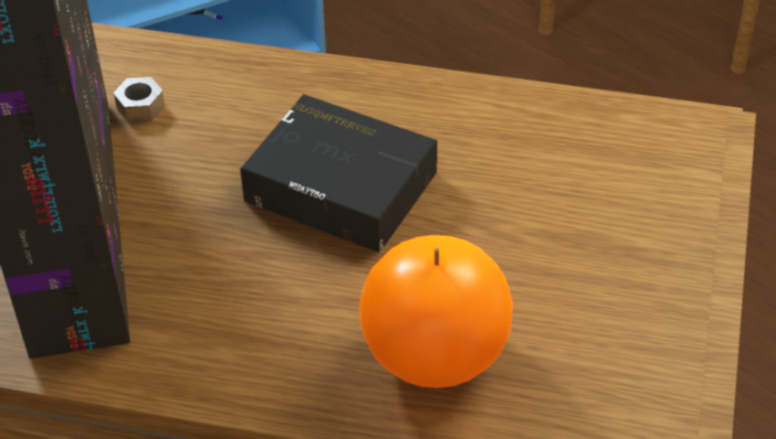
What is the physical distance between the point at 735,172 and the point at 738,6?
2205 millimetres

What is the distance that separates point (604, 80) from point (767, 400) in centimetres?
77.6

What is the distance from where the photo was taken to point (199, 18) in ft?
8.04

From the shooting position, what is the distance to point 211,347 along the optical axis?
78.0cm

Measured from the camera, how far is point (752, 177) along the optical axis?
103.87 inches

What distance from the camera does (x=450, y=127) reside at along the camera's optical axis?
89.5 centimetres

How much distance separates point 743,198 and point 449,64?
2038 millimetres

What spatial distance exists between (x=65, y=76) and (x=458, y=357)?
0.750 ft

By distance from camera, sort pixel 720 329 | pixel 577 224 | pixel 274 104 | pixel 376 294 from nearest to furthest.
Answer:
pixel 376 294, pixel 720 329, pixel 577 224, pixel 274 104

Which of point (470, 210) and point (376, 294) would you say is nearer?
point (376, 294)

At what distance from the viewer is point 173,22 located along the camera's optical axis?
244.3 cm

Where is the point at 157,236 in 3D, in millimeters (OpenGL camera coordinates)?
(-130, -10, -837)

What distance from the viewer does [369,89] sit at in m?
0.92

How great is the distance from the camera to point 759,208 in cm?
258.5

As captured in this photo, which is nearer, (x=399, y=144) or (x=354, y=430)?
(x=354, y=430)

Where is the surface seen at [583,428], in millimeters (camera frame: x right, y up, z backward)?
(98, -105, -741)

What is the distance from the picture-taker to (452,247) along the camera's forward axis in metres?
0.73
